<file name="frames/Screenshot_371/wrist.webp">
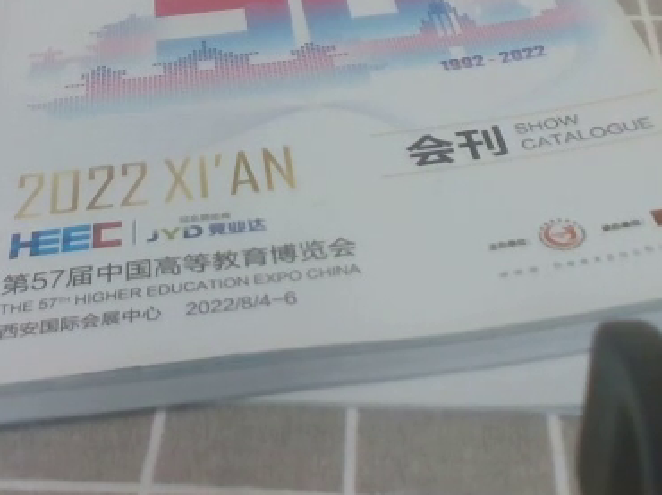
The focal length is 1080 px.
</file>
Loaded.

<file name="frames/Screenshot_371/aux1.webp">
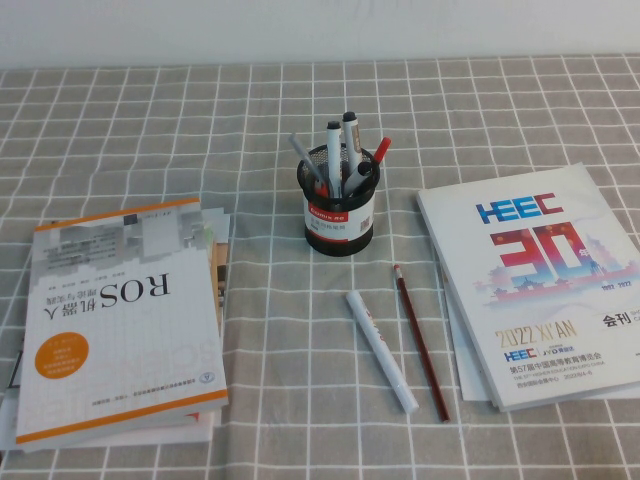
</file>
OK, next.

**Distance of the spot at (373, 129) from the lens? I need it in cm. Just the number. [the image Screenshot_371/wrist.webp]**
31.7

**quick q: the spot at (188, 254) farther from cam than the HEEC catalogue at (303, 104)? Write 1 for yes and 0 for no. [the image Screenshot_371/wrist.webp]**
0

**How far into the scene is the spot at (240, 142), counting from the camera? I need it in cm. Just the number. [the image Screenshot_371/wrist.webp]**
31.6

